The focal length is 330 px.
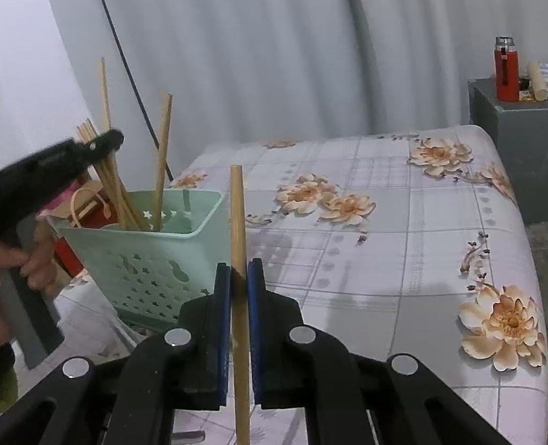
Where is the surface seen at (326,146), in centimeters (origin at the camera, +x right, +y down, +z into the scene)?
(10.1, -14.2, 61.7)

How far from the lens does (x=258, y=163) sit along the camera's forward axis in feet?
2.070

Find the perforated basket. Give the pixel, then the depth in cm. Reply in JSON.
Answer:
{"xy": [154, 267], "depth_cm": 25.5}

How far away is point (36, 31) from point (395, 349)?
57.08 inches

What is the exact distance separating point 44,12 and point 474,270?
4.663 ft

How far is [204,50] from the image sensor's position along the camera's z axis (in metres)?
1.091

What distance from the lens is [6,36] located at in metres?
0.911

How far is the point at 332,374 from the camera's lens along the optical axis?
6.6 centimetres

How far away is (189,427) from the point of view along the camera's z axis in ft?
0.761

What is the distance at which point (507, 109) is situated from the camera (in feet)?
2.297

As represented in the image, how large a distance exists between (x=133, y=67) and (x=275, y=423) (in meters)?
1.394

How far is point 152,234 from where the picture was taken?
0.228 meters

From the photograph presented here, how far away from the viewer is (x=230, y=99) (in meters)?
1.191

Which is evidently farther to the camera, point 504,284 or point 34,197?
point 504,284

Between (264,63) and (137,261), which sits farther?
(264,63)

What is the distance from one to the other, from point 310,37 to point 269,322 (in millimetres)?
1064

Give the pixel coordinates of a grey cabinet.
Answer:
(547, 155)

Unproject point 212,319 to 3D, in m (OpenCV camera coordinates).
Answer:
(-0.016, 0.027, 0.087)

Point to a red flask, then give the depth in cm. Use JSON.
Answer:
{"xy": [505, 74], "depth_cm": 70.0}

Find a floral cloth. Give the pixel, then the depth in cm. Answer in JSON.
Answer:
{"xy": [401, 246], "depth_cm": 35.2}

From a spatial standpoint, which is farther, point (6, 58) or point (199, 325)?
point (6, 58)
